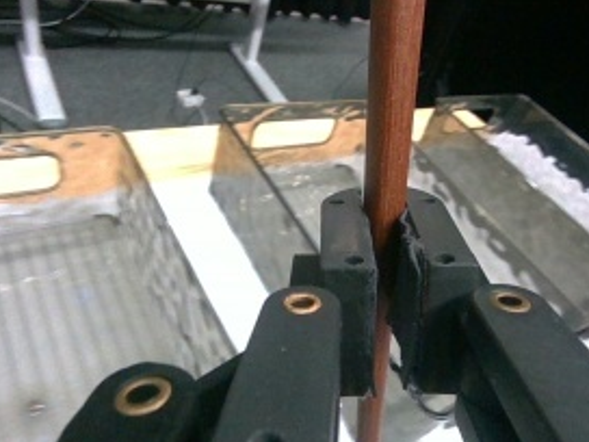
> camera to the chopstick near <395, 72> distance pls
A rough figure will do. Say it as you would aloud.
Eighty millimetres.
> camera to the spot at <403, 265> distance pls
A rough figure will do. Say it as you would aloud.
Eighty-eight millimetres.
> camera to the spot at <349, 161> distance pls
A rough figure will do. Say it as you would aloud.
Four hundred sixty-seven millimetres.
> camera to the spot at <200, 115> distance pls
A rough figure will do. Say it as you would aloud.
One thousand five hundred thirty-five millimetres.
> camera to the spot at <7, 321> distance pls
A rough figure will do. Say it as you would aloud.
Two hundred seventy-six millimetres.
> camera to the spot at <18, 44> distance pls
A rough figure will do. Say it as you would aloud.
One thousand five hundred eighty millimetres.
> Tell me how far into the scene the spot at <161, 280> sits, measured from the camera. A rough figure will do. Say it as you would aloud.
Two hundred eighty-seven millimetres.
